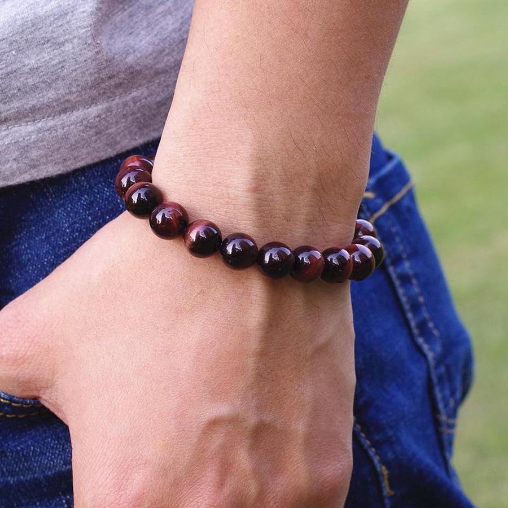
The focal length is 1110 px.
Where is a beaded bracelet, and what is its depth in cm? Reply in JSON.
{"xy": [243, 243], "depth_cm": 30.3}
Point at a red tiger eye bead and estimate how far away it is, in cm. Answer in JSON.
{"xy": [169, 220], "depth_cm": 30.2}
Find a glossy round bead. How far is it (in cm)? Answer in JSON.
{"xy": [202, 238], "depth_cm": 30.0}
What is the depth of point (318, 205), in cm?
31.3
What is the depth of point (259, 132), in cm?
30.6
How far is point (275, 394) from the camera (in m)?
0.311
